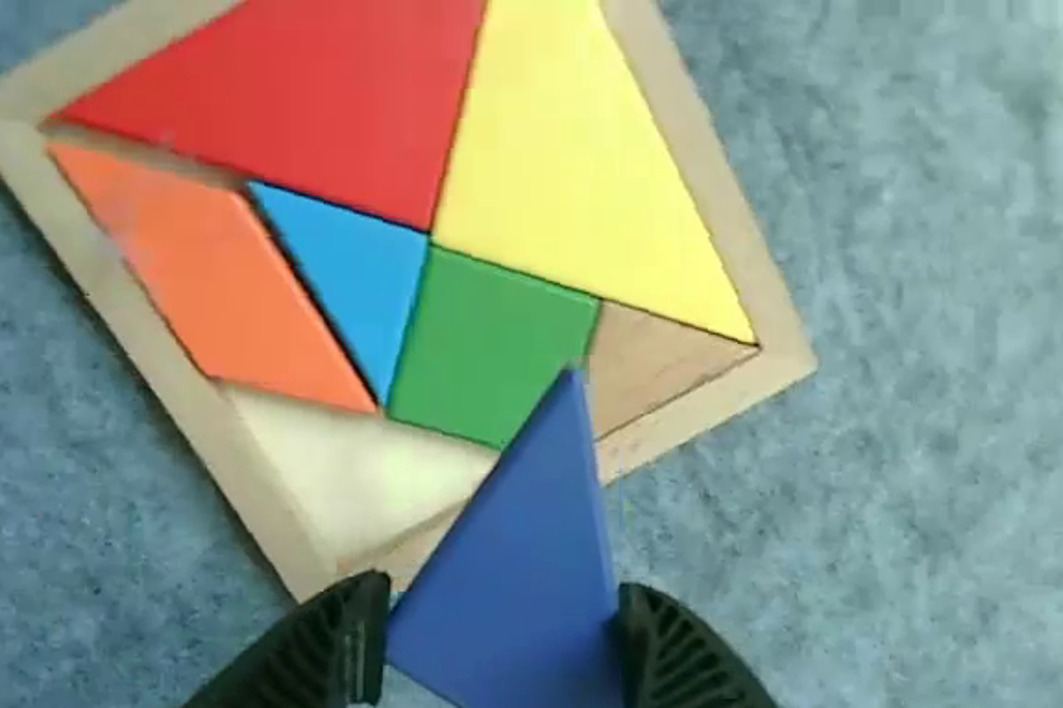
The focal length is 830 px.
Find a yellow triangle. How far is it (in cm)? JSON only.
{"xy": [564, 189], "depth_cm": 16.0}
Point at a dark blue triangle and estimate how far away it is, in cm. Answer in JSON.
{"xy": [501, 623], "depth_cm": 12.3}
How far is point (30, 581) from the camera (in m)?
0.18
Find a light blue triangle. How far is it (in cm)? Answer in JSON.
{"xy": [357, 259], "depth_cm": 15.9}
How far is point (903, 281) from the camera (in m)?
0.18
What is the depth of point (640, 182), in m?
0.16
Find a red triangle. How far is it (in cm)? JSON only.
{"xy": [326, 100], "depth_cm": 15.2}
